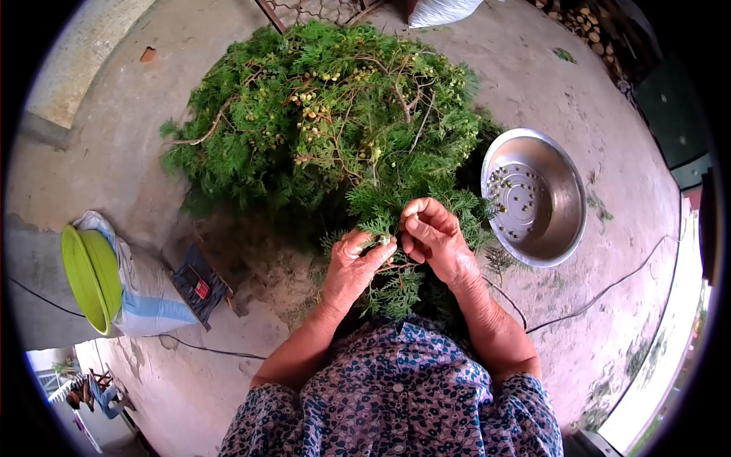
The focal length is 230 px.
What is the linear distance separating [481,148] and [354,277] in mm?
644

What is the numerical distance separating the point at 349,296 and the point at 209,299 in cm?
59.3

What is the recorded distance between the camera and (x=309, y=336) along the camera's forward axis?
296 millimetres

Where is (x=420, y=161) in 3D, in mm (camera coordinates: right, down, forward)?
(168, -185, 624)

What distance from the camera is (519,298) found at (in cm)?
69.4

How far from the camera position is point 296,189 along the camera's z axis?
2.375 ft

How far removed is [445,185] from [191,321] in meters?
1.171

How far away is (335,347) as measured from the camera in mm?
329

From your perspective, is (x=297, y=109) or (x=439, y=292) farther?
(x=297, y=109)

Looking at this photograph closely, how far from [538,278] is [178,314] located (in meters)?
1.529

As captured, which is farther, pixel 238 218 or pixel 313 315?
pixel 238 218

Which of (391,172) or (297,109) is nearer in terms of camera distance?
(297,109)

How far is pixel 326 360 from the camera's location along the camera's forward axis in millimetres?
312

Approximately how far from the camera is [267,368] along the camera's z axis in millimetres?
282

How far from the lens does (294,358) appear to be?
288 mm

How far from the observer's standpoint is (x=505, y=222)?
2.385 ft

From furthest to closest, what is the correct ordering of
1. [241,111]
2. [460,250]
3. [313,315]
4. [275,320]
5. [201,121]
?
[275,320]
[201,121]
[241,111]
[313,315]
[460,250]

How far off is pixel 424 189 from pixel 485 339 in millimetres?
266

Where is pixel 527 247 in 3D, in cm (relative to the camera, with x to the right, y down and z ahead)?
(59.0, 7.2, 67.3)

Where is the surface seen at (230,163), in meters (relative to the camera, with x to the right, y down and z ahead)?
(-0.431, -0.213, 0.672)

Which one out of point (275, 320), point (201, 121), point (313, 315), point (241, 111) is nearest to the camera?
point (313, 315)

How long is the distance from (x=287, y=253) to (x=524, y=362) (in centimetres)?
81.2

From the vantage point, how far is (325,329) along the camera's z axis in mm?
298
